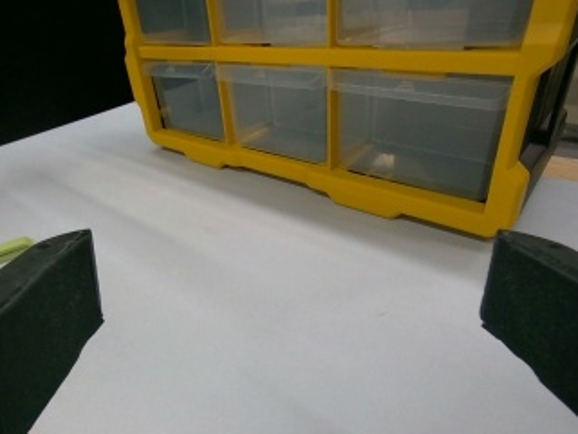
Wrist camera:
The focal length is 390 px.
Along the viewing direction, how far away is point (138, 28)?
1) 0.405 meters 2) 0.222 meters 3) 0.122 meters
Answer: 1) 0.405 meters
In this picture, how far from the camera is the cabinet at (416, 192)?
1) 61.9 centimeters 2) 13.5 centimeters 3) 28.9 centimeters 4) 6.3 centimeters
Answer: 3) 28.9 centimeters
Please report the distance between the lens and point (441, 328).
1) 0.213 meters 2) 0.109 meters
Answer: 1) 0.213 meters
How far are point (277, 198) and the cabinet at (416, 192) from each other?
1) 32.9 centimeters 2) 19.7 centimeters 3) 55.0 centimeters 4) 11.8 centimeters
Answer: 4) 11.8 centimeters
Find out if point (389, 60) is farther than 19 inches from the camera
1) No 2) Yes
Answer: 1) No
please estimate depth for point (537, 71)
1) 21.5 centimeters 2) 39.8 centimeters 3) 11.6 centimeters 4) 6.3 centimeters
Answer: 1) 21.5 centimeters
